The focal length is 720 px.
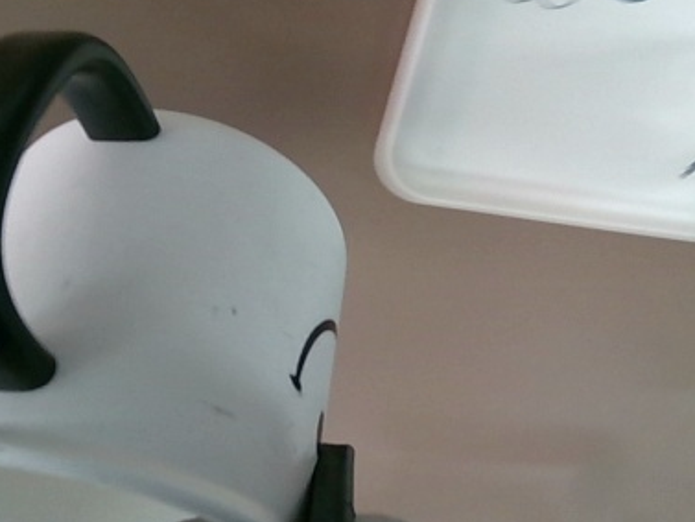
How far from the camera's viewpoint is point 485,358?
20.86 inches

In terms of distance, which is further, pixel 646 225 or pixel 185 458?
pixel 646 225

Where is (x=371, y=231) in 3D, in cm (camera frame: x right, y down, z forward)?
(1.5, -1.8, 43.9)

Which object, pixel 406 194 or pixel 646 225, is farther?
pixel 646 225

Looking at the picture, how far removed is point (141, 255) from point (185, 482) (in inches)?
1.58

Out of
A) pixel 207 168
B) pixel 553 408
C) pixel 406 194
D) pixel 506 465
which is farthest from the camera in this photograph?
pixel 506 465

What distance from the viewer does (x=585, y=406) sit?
1.905 ft

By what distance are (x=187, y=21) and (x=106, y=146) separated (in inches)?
8.77

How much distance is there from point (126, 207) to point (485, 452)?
1.750ft

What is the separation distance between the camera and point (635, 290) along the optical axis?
0.494 meters

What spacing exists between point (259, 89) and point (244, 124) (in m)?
0.023

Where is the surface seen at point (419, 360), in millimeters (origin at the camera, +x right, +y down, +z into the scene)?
(52, 72, 526)

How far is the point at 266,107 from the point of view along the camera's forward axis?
1.237 ft

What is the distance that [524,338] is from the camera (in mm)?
517

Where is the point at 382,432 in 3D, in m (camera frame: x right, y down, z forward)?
(0.028, 0.136, 0.580)

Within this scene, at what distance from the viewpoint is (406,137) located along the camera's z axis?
392mm

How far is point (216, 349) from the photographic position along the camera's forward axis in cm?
12.6

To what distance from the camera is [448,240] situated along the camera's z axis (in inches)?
17.71

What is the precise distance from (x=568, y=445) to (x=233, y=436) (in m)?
0.550

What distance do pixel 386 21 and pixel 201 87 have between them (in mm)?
101

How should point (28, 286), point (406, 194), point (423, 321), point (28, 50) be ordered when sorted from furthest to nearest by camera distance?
point (423, 321) → point (406, 194) → point (28, 286) → point (28, 50)

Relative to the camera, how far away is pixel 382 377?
21.00 inches

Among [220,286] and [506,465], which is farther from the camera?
[506,465]
